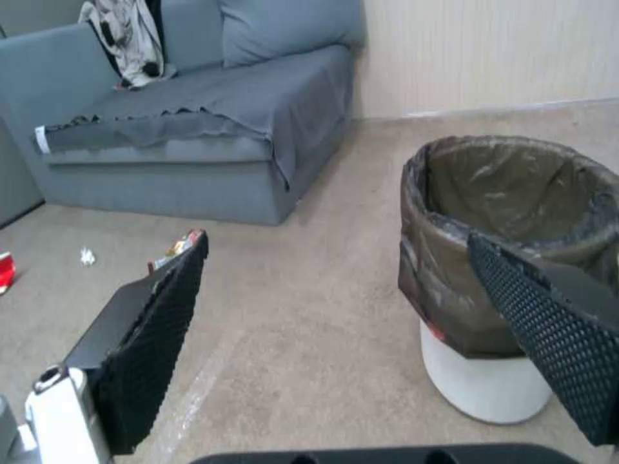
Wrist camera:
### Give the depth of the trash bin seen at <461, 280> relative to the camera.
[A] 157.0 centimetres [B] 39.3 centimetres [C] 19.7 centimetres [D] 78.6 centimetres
[B] 39.3 centimetres

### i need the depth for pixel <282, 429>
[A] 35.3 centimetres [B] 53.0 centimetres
[B] 53.0 centimetres

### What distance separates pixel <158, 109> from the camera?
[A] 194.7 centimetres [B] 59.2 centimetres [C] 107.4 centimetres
[C] 107.4 centimetres

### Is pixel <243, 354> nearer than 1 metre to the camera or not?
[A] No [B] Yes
[B] Yes

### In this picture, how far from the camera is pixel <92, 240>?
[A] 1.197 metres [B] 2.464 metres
[A] 1.197 metres

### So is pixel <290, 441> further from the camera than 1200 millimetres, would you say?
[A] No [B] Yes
[A] No

